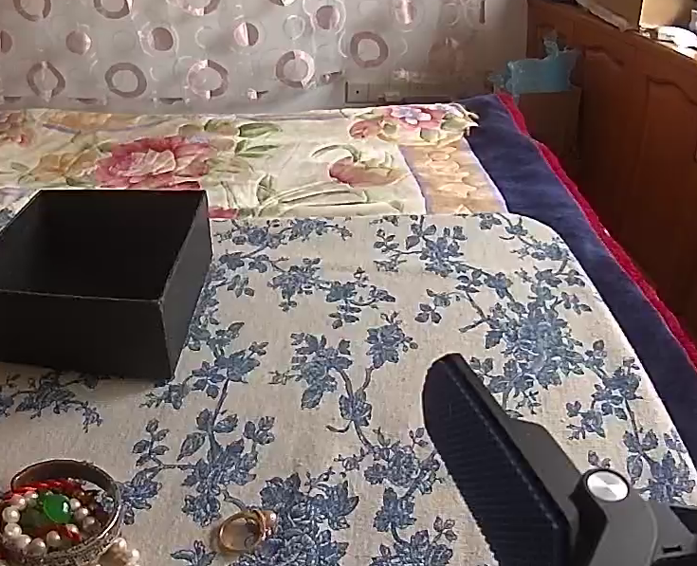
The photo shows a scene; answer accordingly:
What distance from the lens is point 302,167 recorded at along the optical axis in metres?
1.241

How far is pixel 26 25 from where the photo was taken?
5.966 ft

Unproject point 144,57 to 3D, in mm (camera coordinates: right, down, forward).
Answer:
(-746, -850, 1981)

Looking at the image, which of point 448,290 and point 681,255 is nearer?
point 448,290

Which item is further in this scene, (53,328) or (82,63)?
(82,63)

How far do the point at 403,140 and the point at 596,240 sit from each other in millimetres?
552

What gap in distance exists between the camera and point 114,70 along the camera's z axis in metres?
1.992

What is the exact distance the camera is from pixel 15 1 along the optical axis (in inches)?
69.21

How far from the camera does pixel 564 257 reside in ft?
1.424

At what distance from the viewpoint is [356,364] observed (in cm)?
33.7

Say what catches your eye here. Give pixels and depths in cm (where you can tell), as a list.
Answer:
- small gold ring (245, 529)
- blue-flowered cloth (377, 337): 35.7 cm

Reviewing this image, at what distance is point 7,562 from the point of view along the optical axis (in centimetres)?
19.7

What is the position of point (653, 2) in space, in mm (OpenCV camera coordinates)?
(952, -737, 1400)

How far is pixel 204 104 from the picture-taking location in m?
2.127

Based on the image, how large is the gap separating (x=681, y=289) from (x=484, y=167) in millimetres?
697

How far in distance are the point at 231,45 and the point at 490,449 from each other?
217.4 cm

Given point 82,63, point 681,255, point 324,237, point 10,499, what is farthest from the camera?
point 82,63

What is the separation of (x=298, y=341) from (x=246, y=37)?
76.04 inches
